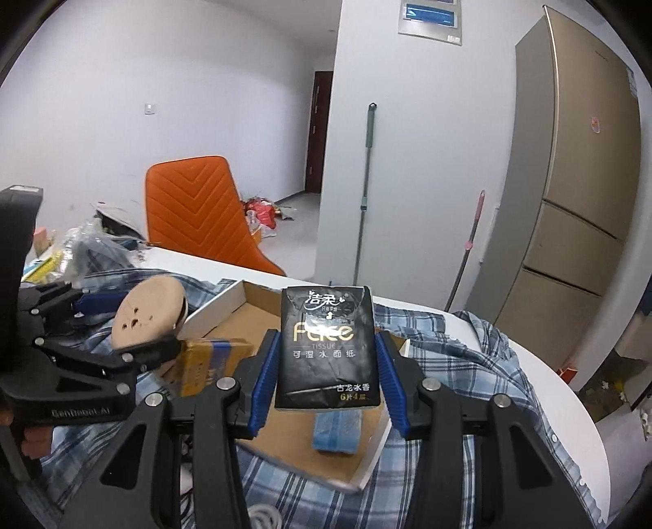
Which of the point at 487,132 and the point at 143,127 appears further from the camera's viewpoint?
the point at 143,127

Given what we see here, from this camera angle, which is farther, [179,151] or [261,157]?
[261,157]

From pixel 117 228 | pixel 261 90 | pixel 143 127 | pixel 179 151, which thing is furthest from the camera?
pixel 261 90

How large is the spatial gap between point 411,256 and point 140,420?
1.384 meters

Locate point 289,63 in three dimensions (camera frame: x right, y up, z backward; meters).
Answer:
(-0.476, 2.818, -2.490)

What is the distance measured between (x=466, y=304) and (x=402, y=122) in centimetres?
106.9

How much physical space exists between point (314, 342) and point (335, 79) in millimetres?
1377

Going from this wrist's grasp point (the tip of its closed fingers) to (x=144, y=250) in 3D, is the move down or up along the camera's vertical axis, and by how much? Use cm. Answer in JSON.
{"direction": "up", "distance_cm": 8.6}

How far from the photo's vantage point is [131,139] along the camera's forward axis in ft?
3.707

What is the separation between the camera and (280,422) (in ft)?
0.688

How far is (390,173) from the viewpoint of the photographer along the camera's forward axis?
116.9 cm

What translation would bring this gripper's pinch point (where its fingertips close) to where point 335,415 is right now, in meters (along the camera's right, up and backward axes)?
(0.008, -0.094, -0.072)

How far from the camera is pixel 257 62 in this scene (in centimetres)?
195.1

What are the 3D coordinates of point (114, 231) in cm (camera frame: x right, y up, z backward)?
(-48.5, 9.3, -42.2)

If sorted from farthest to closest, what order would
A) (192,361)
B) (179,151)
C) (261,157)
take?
(261,157)
(179,151)
(192,361)

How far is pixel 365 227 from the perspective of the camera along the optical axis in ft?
4.399

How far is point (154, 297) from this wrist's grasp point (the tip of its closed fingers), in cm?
13.7

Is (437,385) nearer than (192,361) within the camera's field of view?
Yes

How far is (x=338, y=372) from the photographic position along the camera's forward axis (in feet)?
0.347

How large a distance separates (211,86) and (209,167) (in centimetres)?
157.7

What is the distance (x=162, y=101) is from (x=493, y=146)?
214.7cm

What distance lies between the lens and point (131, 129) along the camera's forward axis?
1.097 metres

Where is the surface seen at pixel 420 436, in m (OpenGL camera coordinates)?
(0.030, -0.052, -0.062)

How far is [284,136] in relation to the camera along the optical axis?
3.071 m

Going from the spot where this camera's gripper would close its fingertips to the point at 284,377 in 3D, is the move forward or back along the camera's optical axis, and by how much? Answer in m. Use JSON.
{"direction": "back", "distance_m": 0.025}

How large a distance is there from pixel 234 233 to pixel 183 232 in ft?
0.691

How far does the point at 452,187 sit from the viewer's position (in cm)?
108.5
